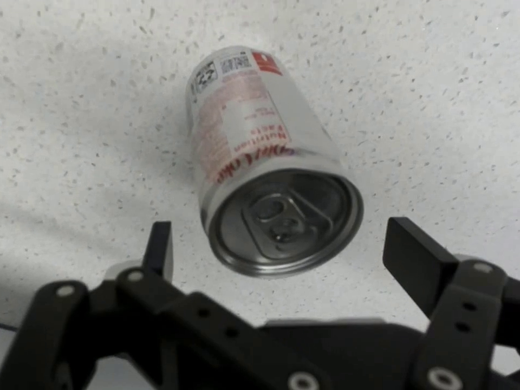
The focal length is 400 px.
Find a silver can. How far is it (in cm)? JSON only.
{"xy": [279, 194], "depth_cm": 12.7}
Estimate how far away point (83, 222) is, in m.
0.263
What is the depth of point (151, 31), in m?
0.192
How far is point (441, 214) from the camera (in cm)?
29.4
